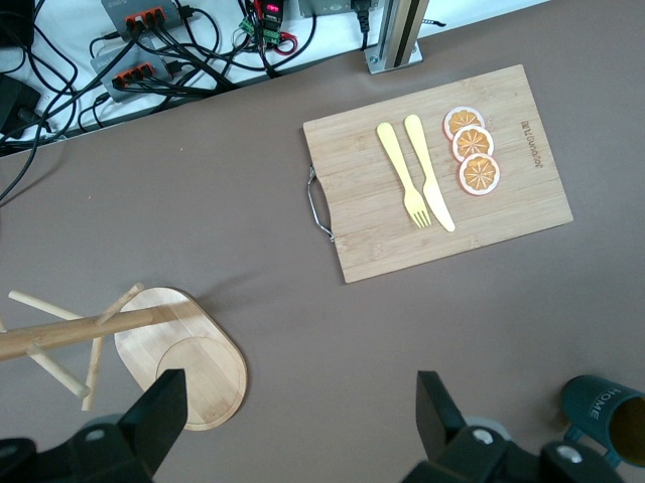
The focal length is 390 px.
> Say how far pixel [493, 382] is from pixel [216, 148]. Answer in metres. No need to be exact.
approx. 0.52 metres
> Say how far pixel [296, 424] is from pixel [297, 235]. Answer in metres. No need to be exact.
approx. 0.26 metres
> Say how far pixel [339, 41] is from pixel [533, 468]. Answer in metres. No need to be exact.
approx. 0.62 metres
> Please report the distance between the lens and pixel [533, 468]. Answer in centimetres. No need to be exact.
approx. 10 centimetres
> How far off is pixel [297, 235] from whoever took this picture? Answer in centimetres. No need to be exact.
approx. 56 centimetres
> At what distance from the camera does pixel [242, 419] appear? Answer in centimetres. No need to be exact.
approx. 54 centimetres
